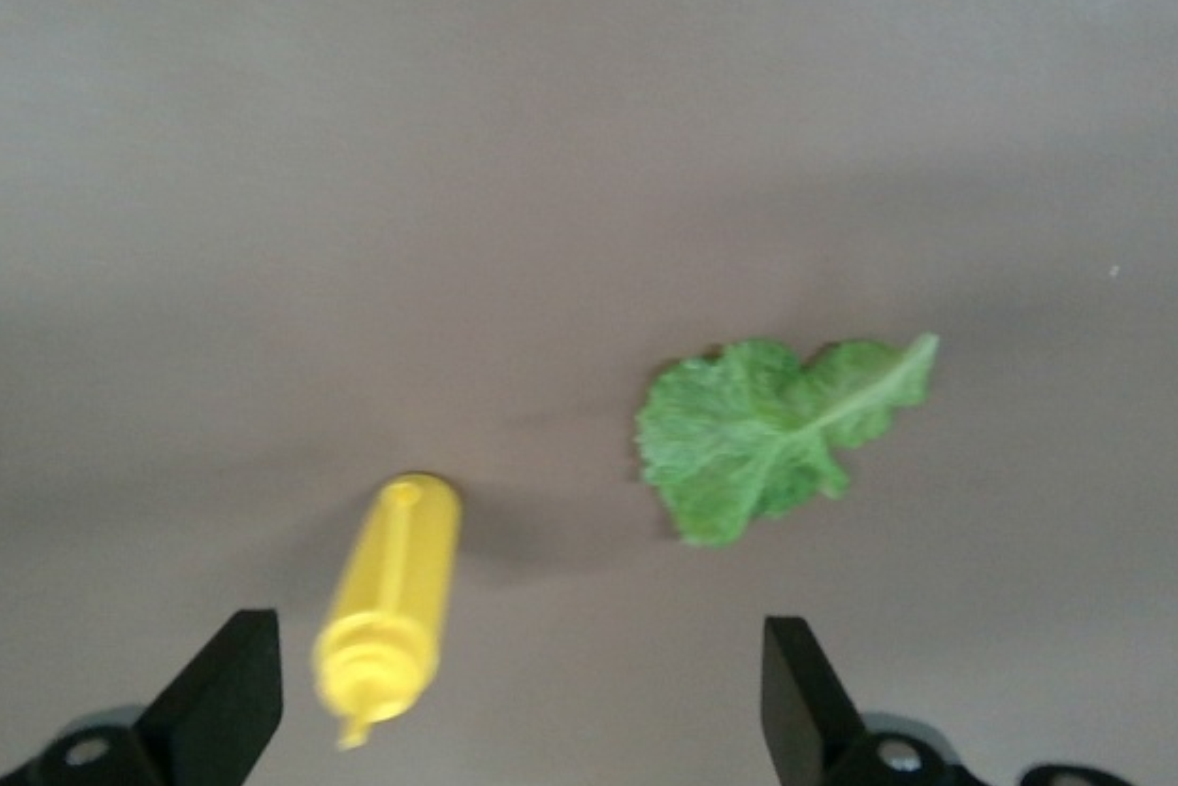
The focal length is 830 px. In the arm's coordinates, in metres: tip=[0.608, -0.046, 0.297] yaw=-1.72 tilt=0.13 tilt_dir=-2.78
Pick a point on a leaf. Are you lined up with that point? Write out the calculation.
Leaf: at (744, 424)
Going straight down, the gripper lands at: (523, 322)
Gap right in the picture ≈ 0.120 m
Gap up in the picture ≈ -0.057 m
Picture right, in the arm's axes = (cos(yaw), sin(yaw)) = (cos(-1.72), sin(-1.72)) = (-0.149, -0.989)
Picture up, in the arm's axes = (-sin(yaw), cos(yaw)) = (0.989, -0.149)
Move = gap right × picture right + gap up × picture up = 0.120 × (-0.149, -0.989) + (-0.057) × (0.989, -0.149) = (-0.074, -0.110) m
Goal = tip + move = (0.608, -0.046) + (-0.074, -0.110) = (0.534, -0.156) m
Distance to move = √((-0.074)² + (-0.110)²) = 0.133 m
Lined up (within 0.02 m)? 0.133 ≥ 0.02, so no
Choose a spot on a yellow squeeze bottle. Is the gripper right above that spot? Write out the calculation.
Yellow squeeze bottle: at (375, 655)
Going straight down, the gripper lands at: (523, 322)
Gap right in the picture ≈ -0.063 m
Gap up in the picture ≈ -0.106 m
Picture right, in the arm's axes = (cos(yaw), sin(yaw)) = (cos(-1.72), sin(-1.72)) = (-0.149, -0.989)
Picture up, in the arm's axes = (-sin(yaw), cos(yaw)) = (0.989, -0.149)
Move = gap right × picture right + gap up × picture up = -0.063 × (-0.149, -0.989) + (-0.106) × (0.989, -0.149) = (-0.095, 0.078) m
Goal = tip + move = (0.608, -0.046) + (-0.095, 0.078) = (0.513, 0.032) m
Distance to move = √((-0.095)² + 0.078²) = 0.123 m
Lined up (within 0.02 m)? 0.123 ≥ 0.02, so no
